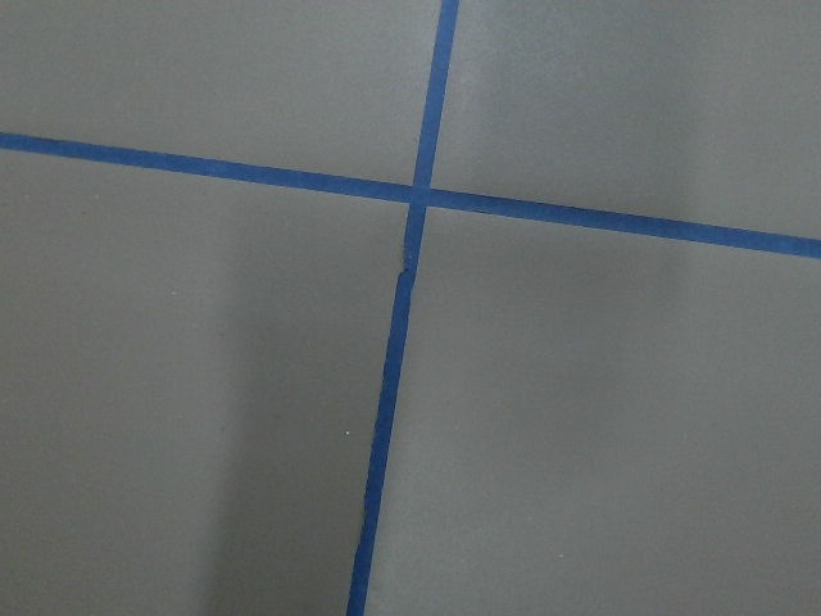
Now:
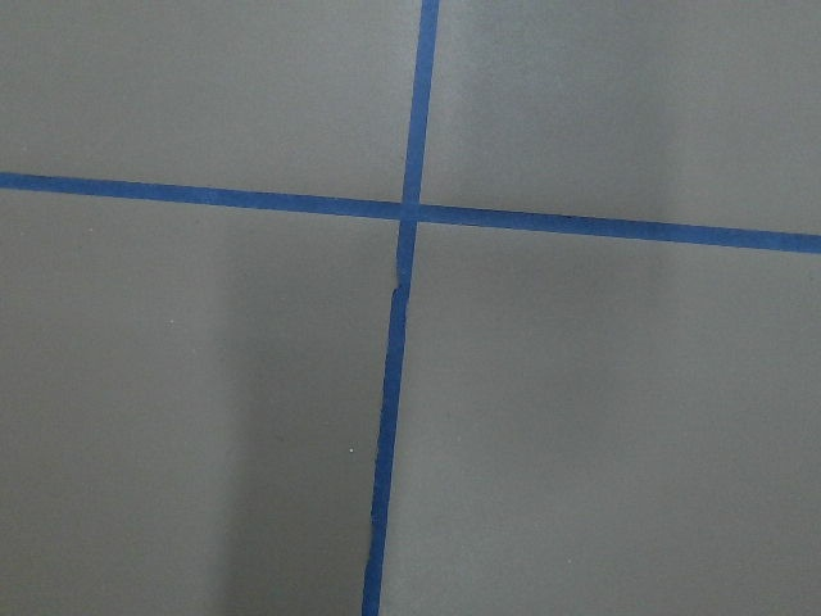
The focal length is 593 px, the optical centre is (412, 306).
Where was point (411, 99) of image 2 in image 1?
[427, 81]
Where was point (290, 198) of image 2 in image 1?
[300, 175]
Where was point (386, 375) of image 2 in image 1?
[387, 359]
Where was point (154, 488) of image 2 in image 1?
[147, 460]
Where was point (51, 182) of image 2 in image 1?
[59, 146]
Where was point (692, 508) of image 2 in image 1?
[688, 510]
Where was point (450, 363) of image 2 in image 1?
[453, 351]
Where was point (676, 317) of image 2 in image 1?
[684, 317]
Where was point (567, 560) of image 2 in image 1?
[559, 555]
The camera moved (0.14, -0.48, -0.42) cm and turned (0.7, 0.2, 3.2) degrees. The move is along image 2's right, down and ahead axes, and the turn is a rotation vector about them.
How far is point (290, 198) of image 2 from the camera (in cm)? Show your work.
In image 1: (300, 175)
Lens distortion: small
Corrected for the turn = (300, 175) rotated by (-0.7, -0.2, -3.2) degrees = (291, 189)
Disparity in y = 189 - 198 = -9 px, too small to triangulate
Depth ≈ 35.3 cm
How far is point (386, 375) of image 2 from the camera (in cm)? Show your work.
In image 1: (387, 359)
Lens distortion: small
Corrected for the turn = (387, 359) rotated by (-0.7, -0.2, -3.2) degrees = (388, 368)
Disparity in y = 368 - 375 = -7 px, too small to triangulate
Depth ≈ 34.7 cm
